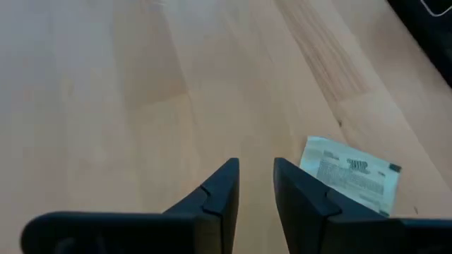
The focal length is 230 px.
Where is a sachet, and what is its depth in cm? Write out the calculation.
Position in the image: (351, 176)
Edges: (302, 155), (396, 193)
Size in pixels = √((396 − 302)² + (193 − 155)²) = 101 px
Physical size ≈ 6.3 cm
Distance from the camera = focal length × physical size ÷ size in pixels = 230 × 6.3 ÷ 101 = 14.3 cm
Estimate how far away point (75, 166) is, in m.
0.153
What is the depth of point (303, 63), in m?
0.178
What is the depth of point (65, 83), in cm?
17.5
